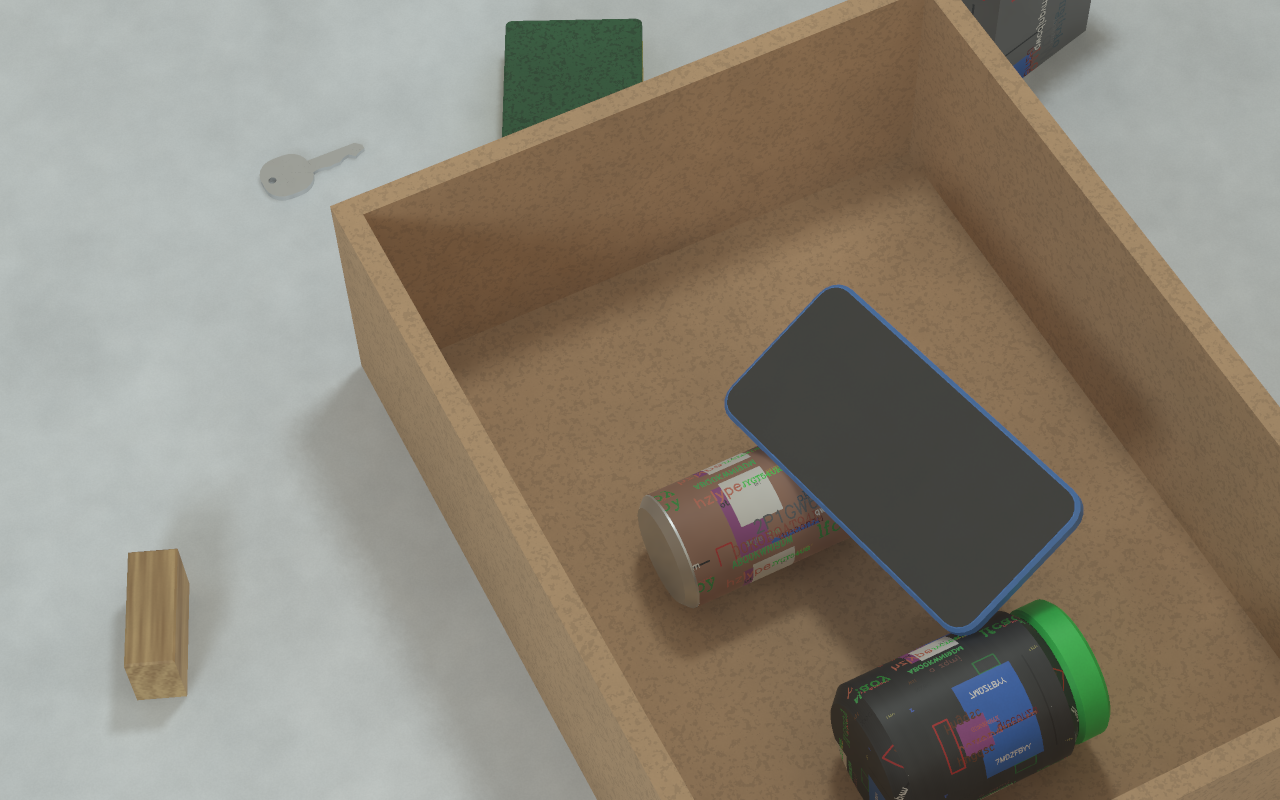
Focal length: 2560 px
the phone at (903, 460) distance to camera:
42.2 inches
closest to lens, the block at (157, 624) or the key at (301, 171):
the block
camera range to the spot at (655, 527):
43.1 inches
